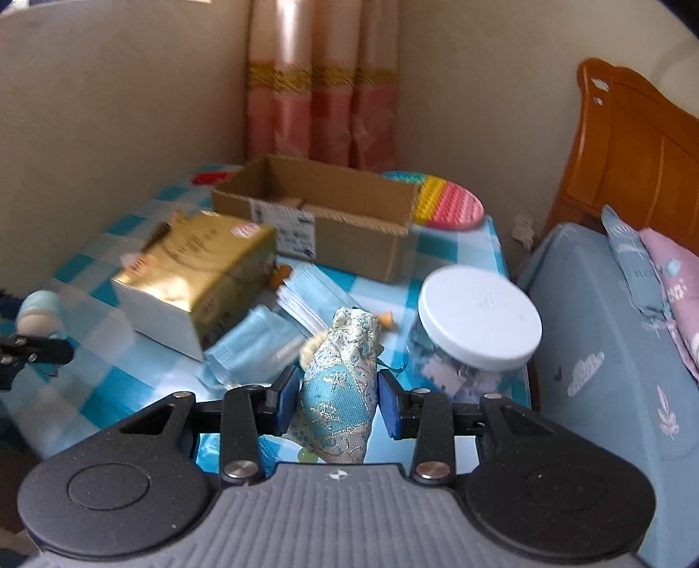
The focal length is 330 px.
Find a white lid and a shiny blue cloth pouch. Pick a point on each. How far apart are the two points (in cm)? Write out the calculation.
White lid: pixel (479, 323), depth ≈ 21.1 cm
Shiny blue cloth pouch: pixel (341, 393), depth ≈ 11.8 cm
Gap in the image plane ≈ 9.7 cm
Depth gap = 21.1 - 11.8 = 9.3 cm
Straight-line distance = √(gap in the image plane² + depth gap²) = √(9.7² + 9.3²) = 13.4 cm
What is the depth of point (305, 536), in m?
0.040
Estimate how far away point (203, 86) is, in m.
0.492
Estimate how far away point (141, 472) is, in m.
0.049
